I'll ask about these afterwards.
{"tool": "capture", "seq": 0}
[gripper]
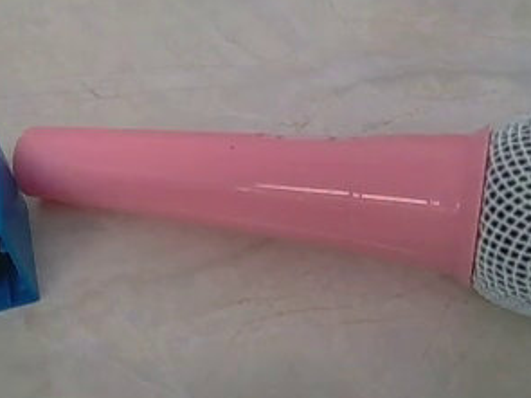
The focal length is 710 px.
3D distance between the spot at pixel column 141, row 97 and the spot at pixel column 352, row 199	10 cm
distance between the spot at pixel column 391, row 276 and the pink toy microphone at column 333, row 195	3 cm
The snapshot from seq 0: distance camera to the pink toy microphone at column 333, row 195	18 cm
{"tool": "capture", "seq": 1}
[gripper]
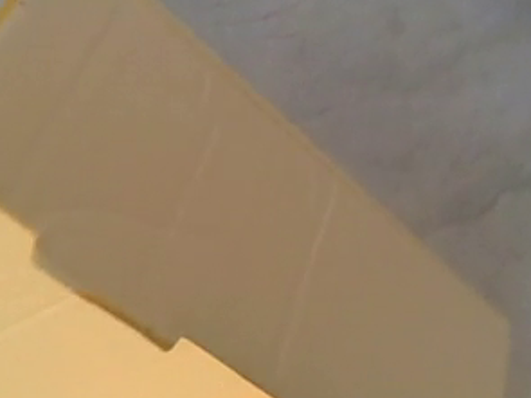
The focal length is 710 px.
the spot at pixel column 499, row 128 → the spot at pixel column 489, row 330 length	4 cm
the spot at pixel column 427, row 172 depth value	16 cm
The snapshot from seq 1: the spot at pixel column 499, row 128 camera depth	15 cm
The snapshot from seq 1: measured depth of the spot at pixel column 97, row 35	9 cm
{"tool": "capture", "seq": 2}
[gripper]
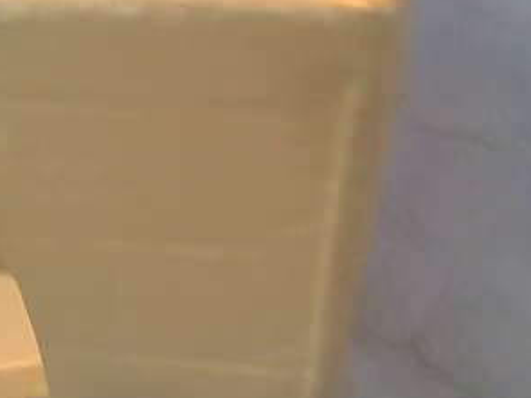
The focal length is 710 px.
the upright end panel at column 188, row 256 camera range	8 cm
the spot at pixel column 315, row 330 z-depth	9 cm
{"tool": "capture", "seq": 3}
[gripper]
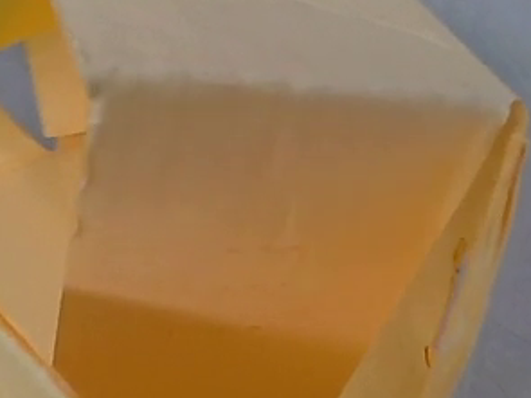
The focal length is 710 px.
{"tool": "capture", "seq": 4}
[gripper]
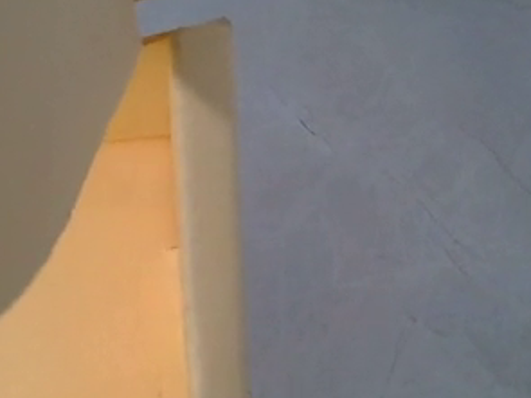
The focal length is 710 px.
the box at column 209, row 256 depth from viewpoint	6 cm
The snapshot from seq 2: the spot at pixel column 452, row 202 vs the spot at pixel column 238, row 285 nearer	The spot at pixel column 238, row 285
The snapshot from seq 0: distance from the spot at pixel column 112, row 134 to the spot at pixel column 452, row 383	11 cm
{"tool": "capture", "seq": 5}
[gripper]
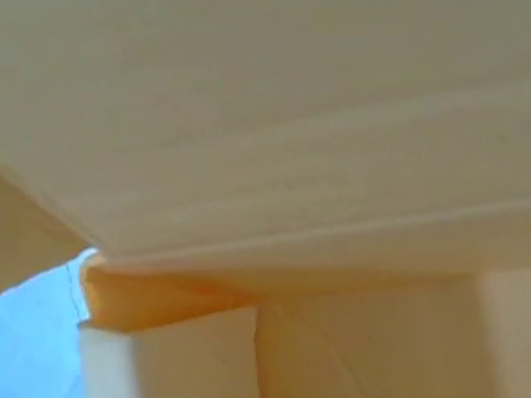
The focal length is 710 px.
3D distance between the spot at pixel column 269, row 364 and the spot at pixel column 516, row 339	3 cm
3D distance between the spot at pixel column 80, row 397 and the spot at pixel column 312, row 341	4 cm
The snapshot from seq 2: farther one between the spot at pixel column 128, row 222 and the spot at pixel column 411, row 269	The spot at pixel column 411, row 269
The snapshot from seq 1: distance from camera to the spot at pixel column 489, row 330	14 cm
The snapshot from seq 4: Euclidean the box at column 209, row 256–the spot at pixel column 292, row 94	22 cm
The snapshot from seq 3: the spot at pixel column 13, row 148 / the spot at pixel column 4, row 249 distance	4 cm
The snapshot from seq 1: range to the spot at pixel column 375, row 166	17 cm
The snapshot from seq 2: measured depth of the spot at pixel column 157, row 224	8 cm
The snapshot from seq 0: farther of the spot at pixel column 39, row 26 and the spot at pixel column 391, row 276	The spot at pixel column 39, row 26
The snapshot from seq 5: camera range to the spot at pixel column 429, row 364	8 cm
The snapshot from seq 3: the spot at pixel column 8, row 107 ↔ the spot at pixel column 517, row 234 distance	20 cm
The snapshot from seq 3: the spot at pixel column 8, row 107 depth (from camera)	29 cm
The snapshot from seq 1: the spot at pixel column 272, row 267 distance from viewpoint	10 cm
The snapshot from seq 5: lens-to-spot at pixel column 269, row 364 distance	9 cm
